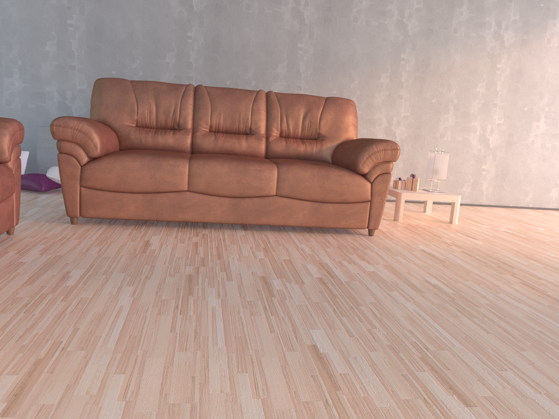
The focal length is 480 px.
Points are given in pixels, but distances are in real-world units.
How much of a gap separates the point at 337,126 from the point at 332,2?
1578 millimetres

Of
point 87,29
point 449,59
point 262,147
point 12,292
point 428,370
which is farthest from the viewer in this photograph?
point 449,59

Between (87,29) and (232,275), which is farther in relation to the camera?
(87,29)

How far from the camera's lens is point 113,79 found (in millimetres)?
3618

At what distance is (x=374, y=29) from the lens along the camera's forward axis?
4758 millimetres

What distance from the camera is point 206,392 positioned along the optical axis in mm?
1239

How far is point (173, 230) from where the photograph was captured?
303cm

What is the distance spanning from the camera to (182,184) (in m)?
3.01

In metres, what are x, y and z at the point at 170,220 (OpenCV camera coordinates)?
(-0.69, 0.07, 3.05)

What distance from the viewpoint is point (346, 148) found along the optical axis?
353 cm

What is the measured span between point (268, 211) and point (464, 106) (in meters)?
2.97

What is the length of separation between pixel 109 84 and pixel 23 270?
1.94 meters

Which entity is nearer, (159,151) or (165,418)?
(165,418)

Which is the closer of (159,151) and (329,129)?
(159,151)

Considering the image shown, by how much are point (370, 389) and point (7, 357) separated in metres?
1.00

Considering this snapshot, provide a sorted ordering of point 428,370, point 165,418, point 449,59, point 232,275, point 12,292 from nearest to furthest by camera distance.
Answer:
point 165,418 < point 428,370 < point 12,292 < point 232,275 < point 449,59

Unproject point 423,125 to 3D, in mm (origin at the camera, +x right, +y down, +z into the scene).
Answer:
(1487, -872, 5004)

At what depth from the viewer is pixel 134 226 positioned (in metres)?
3.05

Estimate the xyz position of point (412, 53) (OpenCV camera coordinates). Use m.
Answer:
(1.33, -1.56, 4.86)

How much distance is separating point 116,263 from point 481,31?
439 centimetres

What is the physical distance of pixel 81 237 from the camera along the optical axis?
2686mm

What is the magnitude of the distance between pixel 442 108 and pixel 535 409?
418cm

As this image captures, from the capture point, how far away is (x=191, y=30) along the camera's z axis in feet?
14.8
